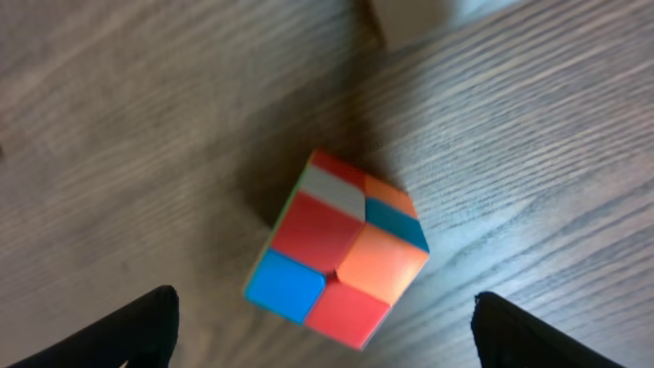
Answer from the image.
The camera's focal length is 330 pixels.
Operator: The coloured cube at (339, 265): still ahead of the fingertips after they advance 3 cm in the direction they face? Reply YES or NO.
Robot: NO
